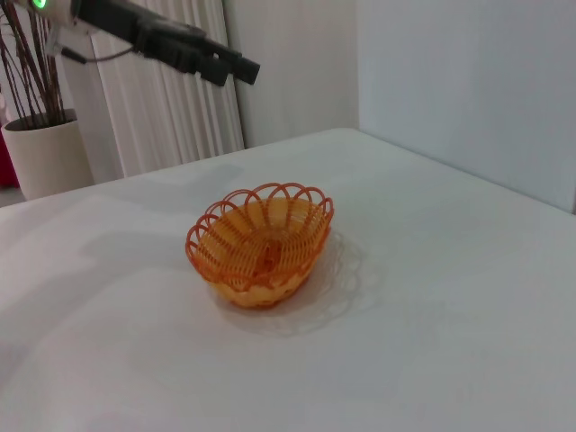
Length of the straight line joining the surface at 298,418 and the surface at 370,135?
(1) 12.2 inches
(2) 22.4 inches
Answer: (2)
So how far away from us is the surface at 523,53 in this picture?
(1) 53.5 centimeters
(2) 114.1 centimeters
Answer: (1)
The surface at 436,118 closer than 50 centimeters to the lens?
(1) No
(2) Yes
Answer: (1)
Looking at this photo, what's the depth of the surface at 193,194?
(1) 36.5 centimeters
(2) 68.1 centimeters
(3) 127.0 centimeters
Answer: (2)
